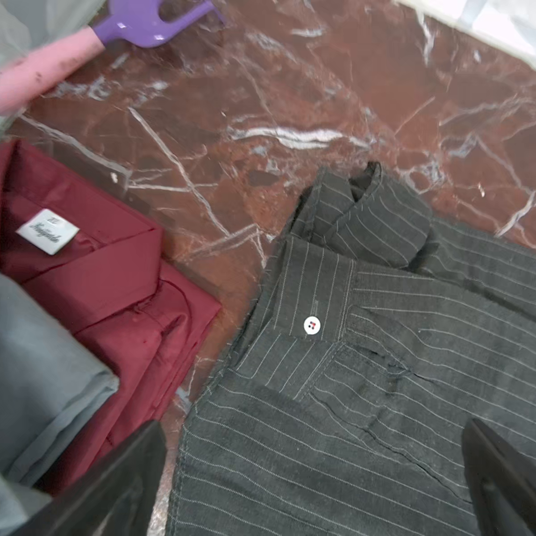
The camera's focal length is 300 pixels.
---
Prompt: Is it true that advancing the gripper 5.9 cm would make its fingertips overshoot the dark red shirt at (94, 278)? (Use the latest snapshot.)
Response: no

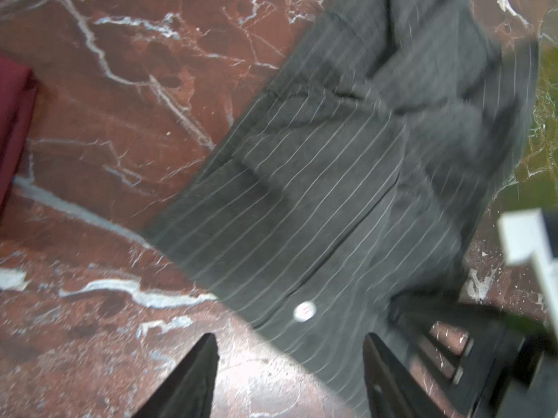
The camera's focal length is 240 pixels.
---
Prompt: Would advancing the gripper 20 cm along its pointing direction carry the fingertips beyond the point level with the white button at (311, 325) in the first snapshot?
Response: yes

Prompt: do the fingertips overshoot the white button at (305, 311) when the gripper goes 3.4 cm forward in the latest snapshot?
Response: no

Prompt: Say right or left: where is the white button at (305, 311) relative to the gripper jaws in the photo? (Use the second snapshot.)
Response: right

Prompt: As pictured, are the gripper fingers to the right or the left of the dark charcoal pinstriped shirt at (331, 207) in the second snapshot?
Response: left

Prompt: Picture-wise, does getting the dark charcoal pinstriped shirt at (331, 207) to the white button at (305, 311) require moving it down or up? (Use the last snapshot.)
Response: down

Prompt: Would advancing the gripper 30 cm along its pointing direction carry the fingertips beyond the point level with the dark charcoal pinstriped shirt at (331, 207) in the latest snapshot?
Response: yes

